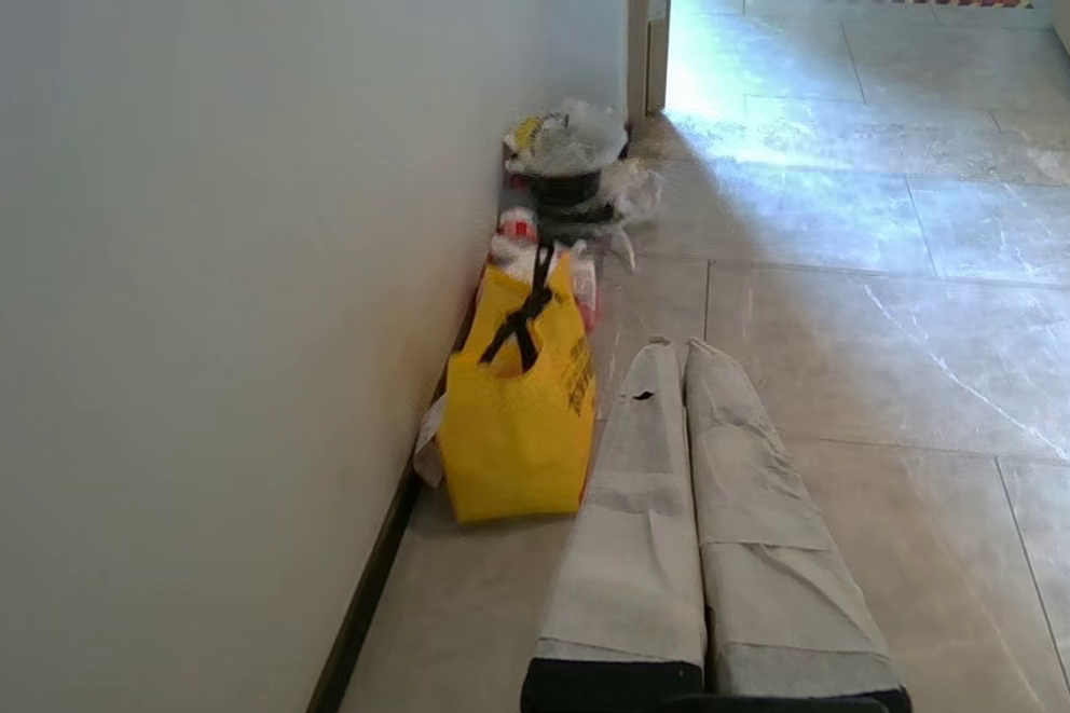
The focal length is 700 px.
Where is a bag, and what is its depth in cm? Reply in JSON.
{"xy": [519, 384], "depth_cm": 70.3}
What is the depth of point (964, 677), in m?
0.75
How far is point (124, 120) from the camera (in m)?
0.41
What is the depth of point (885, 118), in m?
1.69
